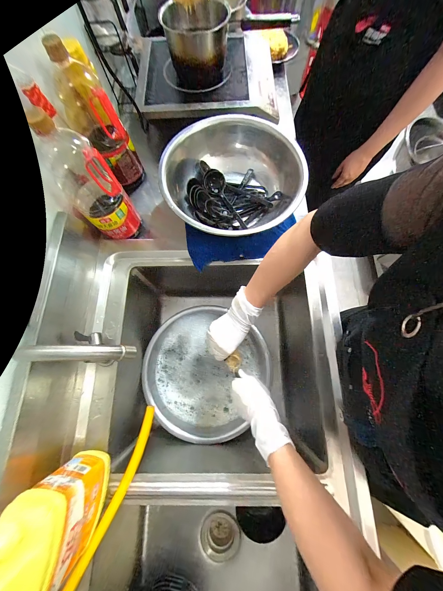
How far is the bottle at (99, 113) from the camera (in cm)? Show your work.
Opposite edges: (45, 34), (131, 192)
Real span ≈ 44.3 cm
Span in pixels = √((131 − 45)² + (192 − 34)²) = 180 px
Focal length ≈ 210 px
Distance = focal length × real span ÷ span in pixels = 210 × 44.3 ÷ 180 = 51.7 cm
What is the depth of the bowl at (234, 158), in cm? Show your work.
Opposite edges: (158, 175), (308, 175)
Real span ≈ 39.4 cm
Span in pixels = 308 − 158 = 150 px
Distance = focal length × real span ÷ span in pixels = 210 × 39.4 ÷ 150 = 55.2 cm
